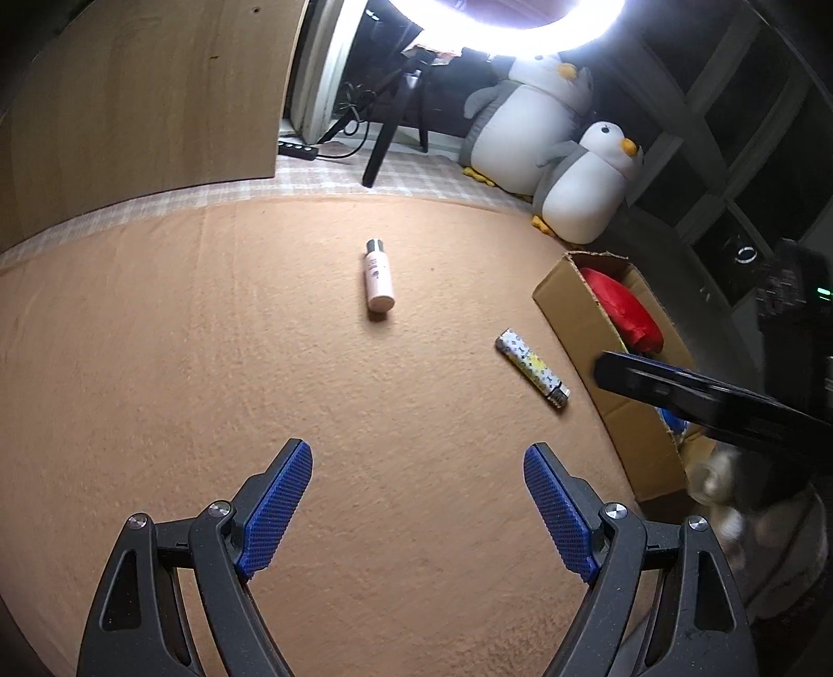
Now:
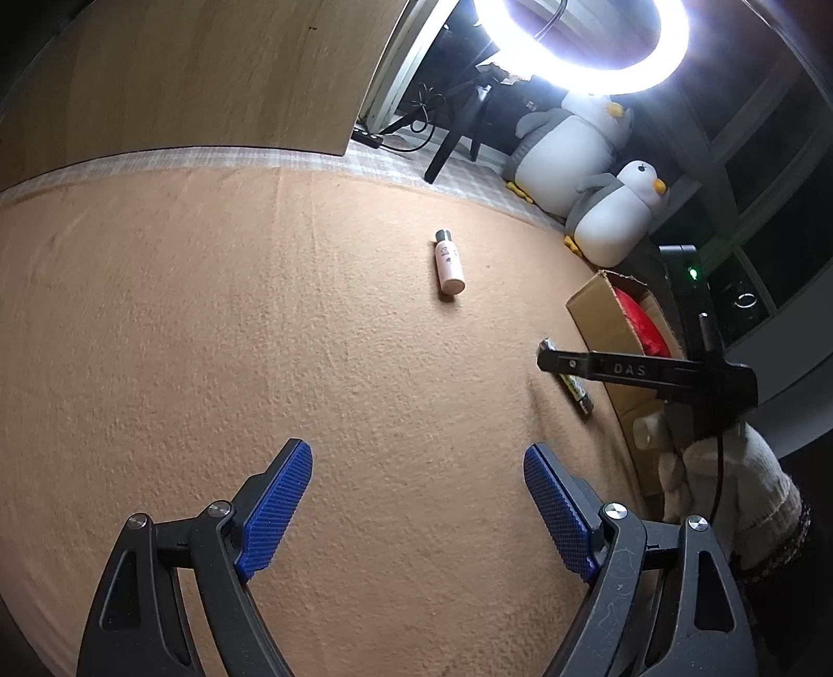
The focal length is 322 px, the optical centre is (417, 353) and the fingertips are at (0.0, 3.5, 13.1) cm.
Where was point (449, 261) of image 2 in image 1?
[376, 275]
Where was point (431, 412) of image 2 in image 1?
[357, 451]
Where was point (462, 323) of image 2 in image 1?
[395, 343]
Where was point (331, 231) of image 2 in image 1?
[252, 265]
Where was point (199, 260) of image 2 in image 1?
[131, 322]
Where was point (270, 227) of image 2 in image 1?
[193, 274]
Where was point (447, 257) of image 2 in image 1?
[374, 271]
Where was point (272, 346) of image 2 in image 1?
[194, 401]
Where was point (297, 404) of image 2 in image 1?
[219, 457]
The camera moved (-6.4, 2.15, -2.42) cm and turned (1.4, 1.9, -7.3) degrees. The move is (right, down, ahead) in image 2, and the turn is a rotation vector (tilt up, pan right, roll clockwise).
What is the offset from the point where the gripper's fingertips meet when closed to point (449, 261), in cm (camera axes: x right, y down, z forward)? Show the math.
In image 1: (376, 275)
Lens distortion: small
Corrected for the turn = (376, 275) rotated by (-1.4, -1.9, 7.3) degrees = (375, 278)
Parallax in x = 375 - 449 = -74 px
Pixels from centre = 375 - 417 = -42 px
Depth = (focal length × move right - pixels from centre × move ahead) / parallax = (322 × (-6.4) - (-42) × (-2.42)) / (-74) = (-2060.8 - 101.64) / (-74) = -2162.44 / (-74) = 29.2 cm
Right of the camera ≈ 3.0 cm
Down from the camera ≈ -8.7 cm
Offset = (right, down, depth) - fingertips = (3.0, -8.7, 29.2) - (0.0, 3.5, 13.1) = (3.0, -12.2, 16.1) cm
If I closed now, would that point be between the fingertips? no
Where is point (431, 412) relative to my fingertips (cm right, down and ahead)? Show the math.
In image 1: (357, 451)
Lens distortion: small
Corrected for the turn = (357, 451) rotated by (-1.4, -1.9, 7.3) degrees = (333, 451)
Parallax in x = 333 - 431 = -98 px
Pixels from centre = 333 - 417 = -84 px
Depth = (focal length × move right - pixels from centre × move ahead) / parallax = (322 × (-6.4) - (-84) × (-2.42)) / (-98) = (-2060.8 - 203.28) / (-98) = -2264.08 / (-98) = 23.1 cm
Right of the camera = (x - centre x) × depth / focal length = (431 - 417) × 23.1 / 322 = 1.0 cm
Down from the camera = (y - centre y) × depth / focal length = (412 - 353) × 23.1 / 322 = 4.2 cm
Offset = (right, down, depth) - fingertips = (1.0, 4.2, 23.1) - (0.0, 3.5, 13.1) = (1.0, 0.7, 10.0) cm
If I closed now, would that point be between the fingertips? no
